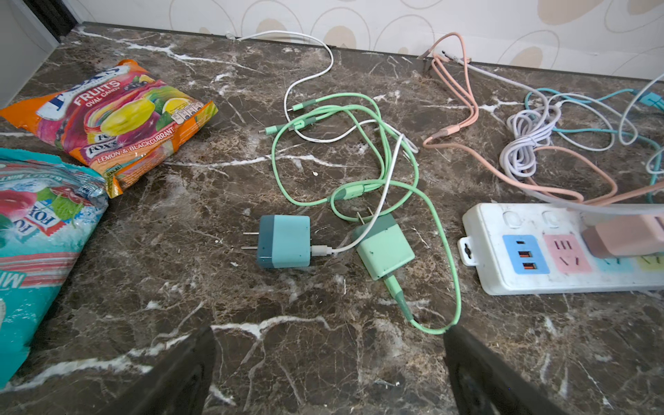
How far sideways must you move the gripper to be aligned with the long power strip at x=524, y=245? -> 7.1 inches right
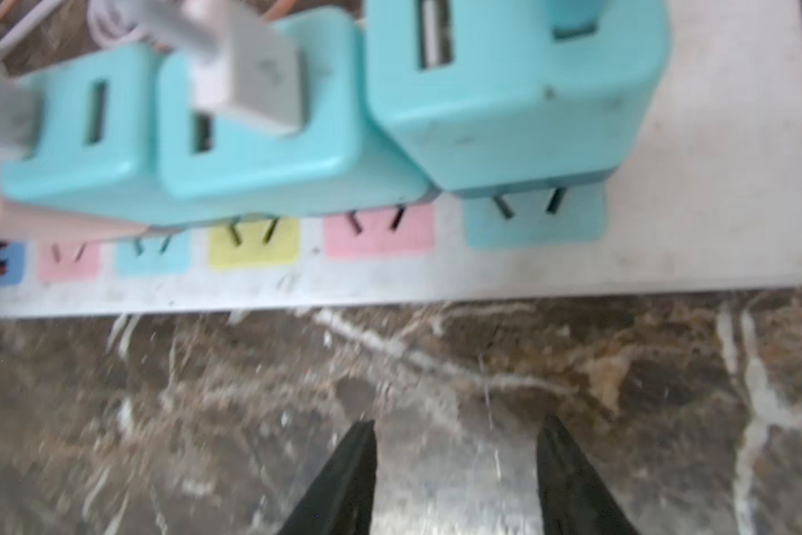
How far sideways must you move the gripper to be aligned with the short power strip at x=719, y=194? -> 2.4 inches right
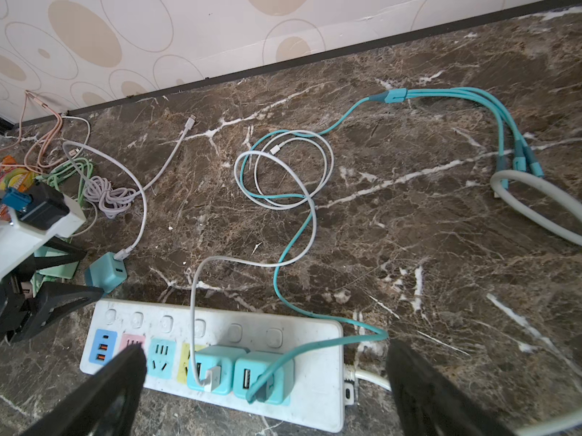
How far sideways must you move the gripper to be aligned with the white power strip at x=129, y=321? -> 6.2 inches left
